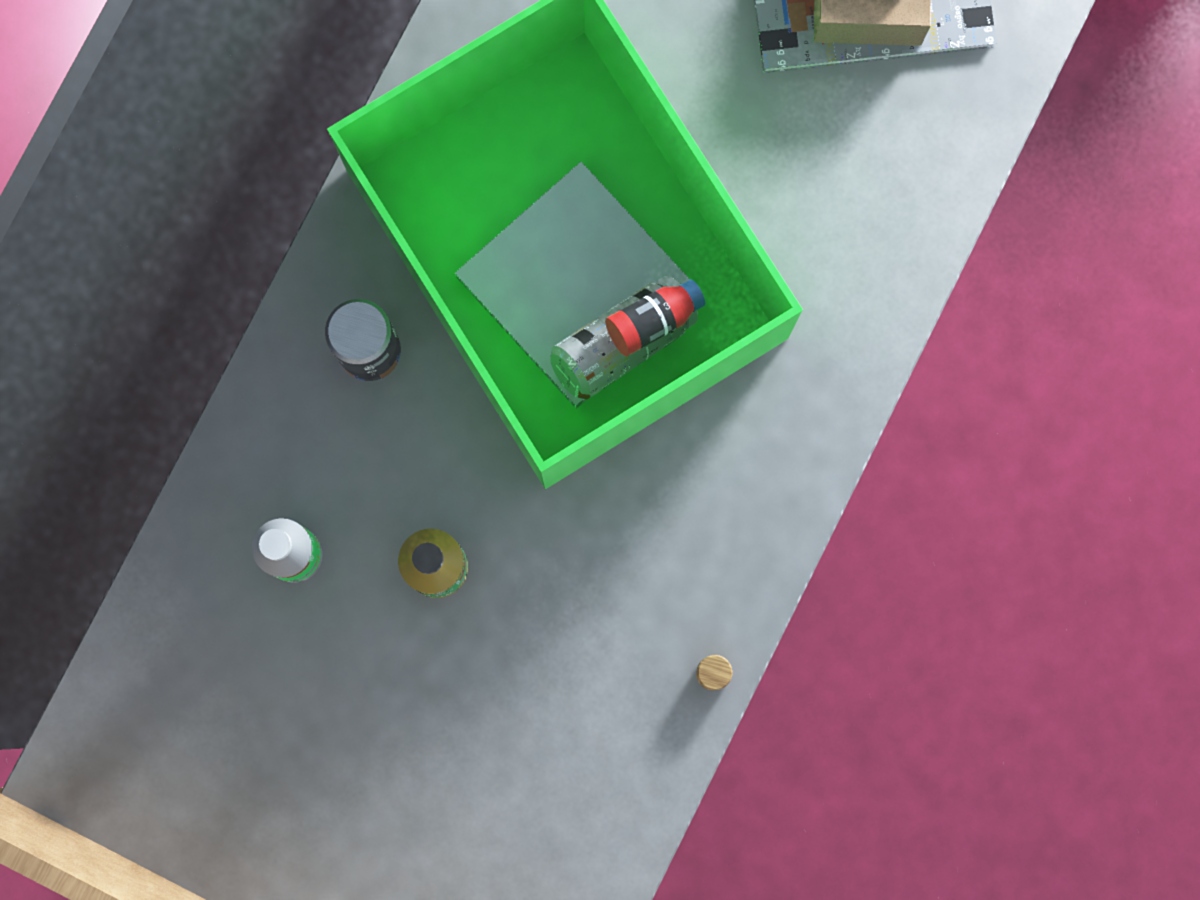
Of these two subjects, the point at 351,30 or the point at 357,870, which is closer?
the point at 357,870

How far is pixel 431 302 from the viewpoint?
90.08 inches

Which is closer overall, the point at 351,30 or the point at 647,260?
the point at 647,260

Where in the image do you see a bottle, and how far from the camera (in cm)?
(653,316), 221.5 cm

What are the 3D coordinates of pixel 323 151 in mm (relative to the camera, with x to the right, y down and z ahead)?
(-353, -381, 2869)

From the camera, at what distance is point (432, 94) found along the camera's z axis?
2.28 metres

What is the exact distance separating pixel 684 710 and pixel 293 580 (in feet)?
1.39

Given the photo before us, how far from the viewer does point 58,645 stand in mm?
2779

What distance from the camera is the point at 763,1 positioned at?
7.827 feet

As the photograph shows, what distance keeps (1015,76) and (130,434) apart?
1087 millimetres

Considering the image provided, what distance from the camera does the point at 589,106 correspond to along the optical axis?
2.38 metres

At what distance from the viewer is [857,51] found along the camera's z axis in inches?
93.67

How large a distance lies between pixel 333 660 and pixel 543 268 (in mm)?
461

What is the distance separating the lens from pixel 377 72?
2.95 meters

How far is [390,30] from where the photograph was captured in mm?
2903

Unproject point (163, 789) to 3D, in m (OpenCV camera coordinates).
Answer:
(-0.447, 0.348, 2.301)

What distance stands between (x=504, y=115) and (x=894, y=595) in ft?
3.78

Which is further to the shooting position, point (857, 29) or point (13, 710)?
point (13, 710)
